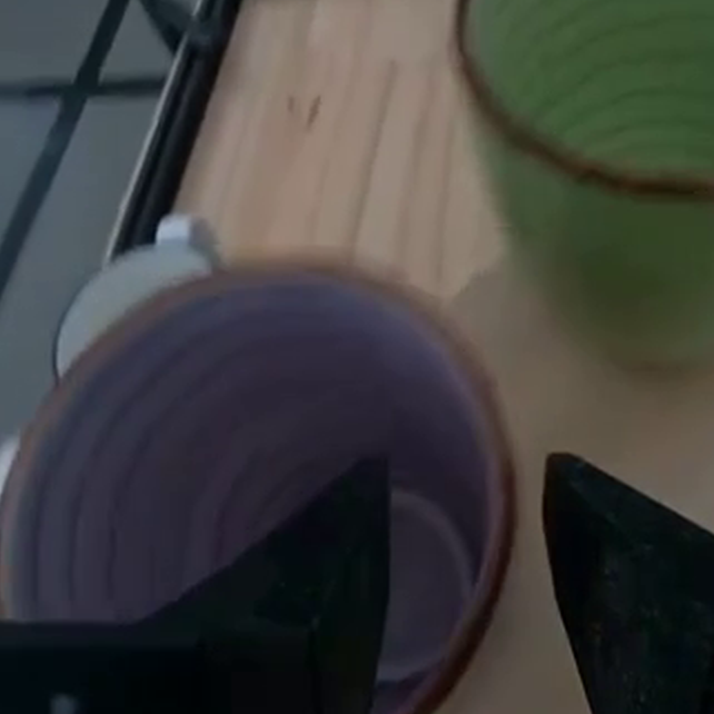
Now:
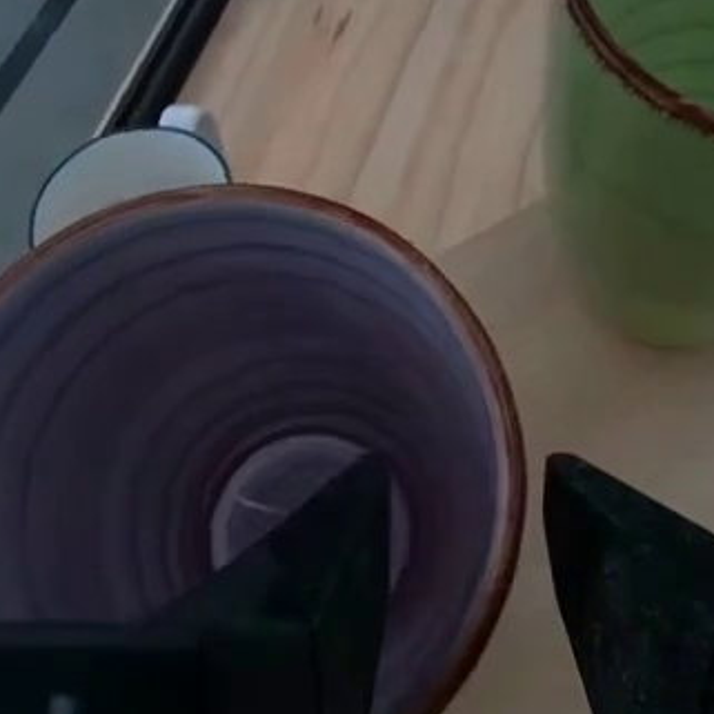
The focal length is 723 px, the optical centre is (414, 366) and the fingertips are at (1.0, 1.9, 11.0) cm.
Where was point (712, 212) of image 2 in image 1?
[651, 251]
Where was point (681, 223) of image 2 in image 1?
[627, 264]
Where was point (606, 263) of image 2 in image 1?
[575, 305]
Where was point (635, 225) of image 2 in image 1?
[588, 272]
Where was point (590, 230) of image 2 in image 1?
[552, 280]
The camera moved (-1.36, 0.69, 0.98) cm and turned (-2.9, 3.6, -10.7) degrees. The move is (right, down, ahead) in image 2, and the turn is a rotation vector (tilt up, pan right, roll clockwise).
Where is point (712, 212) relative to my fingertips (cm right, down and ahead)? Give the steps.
Same point in image 1: (651, 251)
Lens distortion: small
Without the rotation = (651, 251) rotated by (2.9, -3.6, 10.7) degrees = (624, 257)
Disparity in x = 624 - 712 = -88 px
Pixels from centre = 624 - 414 = 210 px
Depth = (focal length × move right - pixels from centre × move ahead) / disparity = (723 × (-1.36) - 210 × 0.98) / (-88) = (-983.28 - 205.8) / (-88) = -1189.08 / (-88) = 13.5 cm
Right of the camera = (x - centre x) × depth / focal length = (712 - 414) × 13.5 / 723 = 5.6 cm
Down from the camera = (y - centre y) × depth / focal length = (212 - 366) × 13.5 / 723 = -2.9 cm
Offset = (right, down, depth) - fingertips = (5.6, -2.9, 13.5) - (1.0, 1.9, 11.0) = (4.6, -4.8, 2.5) cm
If I closed now, would that point be between the fingertips? no
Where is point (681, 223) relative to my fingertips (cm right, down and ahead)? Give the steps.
Same point in image 1: (627, 264)
Lens distortion: small
Without the rotation = (627, 264) rotated by (2.9, -3.6, 10.7) degrees = (598, 266)
Disparity in x = 598 - 681 = -83 px
Pixels from centre = 598 - 414 = 184 px
Depth = (focal length × move right - pixels from centre × move ahead) / disparity = (723 × (-1.36) - 184 × 0.98) / (-83) = (-983.28 - 180.32) / (-83) = -1163.6 / (-83) = 14.0 cm
Right of the camera = (x - centre x) × depth / focal length = (681 - 414) × 14.0 / 723 = 5.2 cm
Down from the camera = (y - centre y) × depth / focal length = (223 - 366) × 14.0 / 723 = -2.8 cm
Offset = (right, down, depth) - fingertips = (5.2, -2.8, 14.0) - (1.0, 1.9, 11.0) = (4.2, -4.7, 3.0) cm
If I closed now, would that point be between the fingertips? no
